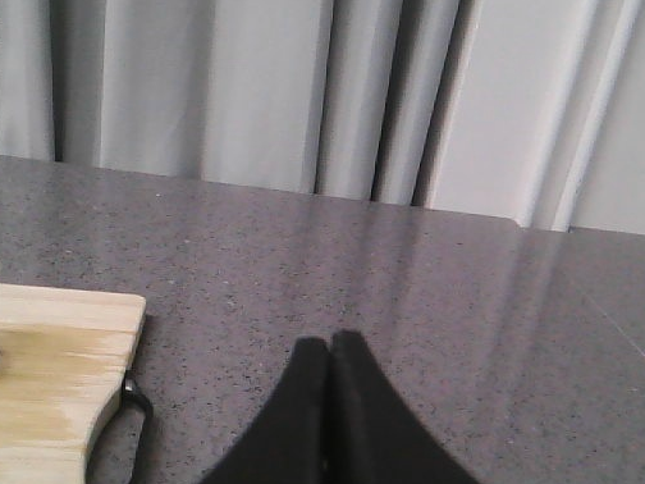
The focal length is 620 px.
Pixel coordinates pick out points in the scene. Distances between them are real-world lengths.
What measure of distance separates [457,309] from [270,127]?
1.040 ft

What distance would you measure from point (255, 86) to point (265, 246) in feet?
0.700

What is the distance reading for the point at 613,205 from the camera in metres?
0.799

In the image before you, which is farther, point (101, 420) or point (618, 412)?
point (618, 412)

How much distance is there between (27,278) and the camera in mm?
481

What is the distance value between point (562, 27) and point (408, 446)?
0.730 meters

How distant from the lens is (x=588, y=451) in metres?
0.398

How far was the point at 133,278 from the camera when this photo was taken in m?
0.507

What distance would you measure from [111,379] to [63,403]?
3.0 cm

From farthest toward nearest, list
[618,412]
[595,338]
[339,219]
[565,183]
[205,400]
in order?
[565,183], [339,219], [595,338], [618,412], [205,400]

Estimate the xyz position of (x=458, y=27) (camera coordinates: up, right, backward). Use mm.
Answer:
(249, 159, -717)

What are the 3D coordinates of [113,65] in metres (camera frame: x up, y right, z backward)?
(0.190, -0.225, -0.674)

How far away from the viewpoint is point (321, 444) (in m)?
0.086

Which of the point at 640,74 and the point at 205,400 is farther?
the point at 640,74

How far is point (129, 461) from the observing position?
13.07 inches

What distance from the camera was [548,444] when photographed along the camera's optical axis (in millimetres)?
397

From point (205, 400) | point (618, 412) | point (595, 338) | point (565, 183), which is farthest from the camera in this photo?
point (565, 183)

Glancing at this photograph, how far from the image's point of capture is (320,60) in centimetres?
69.1

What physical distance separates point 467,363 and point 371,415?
401 millimetres

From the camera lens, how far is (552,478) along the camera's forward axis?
371 millimetres

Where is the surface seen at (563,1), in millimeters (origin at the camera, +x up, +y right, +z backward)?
(270, 272, -693)

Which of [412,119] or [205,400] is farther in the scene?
[412,119]
